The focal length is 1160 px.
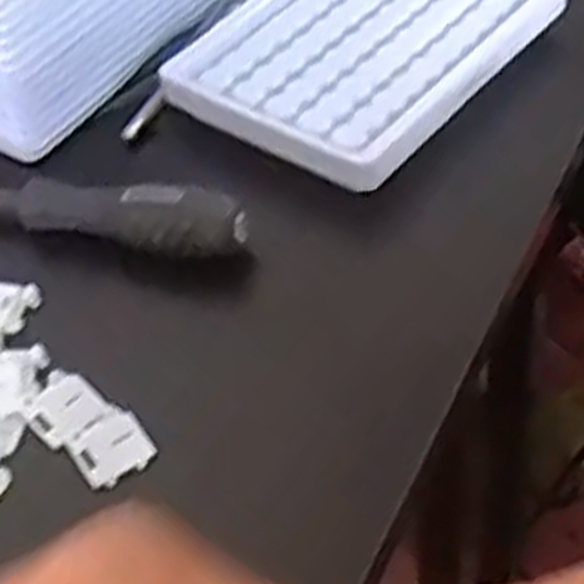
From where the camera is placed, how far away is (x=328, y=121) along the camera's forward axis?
40.9 cm

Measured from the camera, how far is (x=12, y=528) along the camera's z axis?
323 millimetres

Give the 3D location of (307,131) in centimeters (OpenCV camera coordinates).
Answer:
(0.5, -5.5, 40.4)

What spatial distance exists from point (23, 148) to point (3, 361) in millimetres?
101

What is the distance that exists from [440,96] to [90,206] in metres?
0.128

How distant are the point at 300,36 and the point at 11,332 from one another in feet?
0.531

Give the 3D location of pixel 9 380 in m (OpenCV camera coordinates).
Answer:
(-0.086, 0.027, 0.356)

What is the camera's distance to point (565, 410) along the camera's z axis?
1.187 metres

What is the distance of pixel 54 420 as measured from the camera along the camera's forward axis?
1.130 ft

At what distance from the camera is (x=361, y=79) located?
424mm

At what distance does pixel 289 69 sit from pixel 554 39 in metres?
0.112

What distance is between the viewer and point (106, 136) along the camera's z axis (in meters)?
0.436

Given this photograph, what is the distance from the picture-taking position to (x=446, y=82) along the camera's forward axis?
0.415 metres

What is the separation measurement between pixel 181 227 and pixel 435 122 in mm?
98

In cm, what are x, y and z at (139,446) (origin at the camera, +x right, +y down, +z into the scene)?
(-4.4, 4.5, 33.6)

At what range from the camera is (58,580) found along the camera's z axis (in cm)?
18.1

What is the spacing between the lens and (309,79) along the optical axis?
42.7 cm
